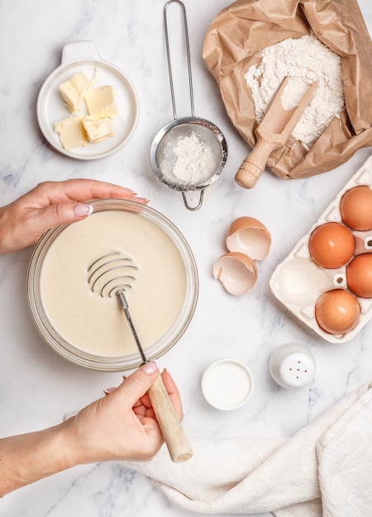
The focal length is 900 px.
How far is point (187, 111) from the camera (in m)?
1.002
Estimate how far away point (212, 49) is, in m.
0.956
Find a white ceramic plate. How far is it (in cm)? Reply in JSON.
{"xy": [105, 77], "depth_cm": 98.3}
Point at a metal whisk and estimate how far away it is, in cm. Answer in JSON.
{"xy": [116, 284], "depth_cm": 90.4}
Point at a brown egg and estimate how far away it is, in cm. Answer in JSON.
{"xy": [337, 311], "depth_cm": 93.2}
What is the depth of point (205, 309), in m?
0.994
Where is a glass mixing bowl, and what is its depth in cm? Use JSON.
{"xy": [83, 313], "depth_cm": 90.7}
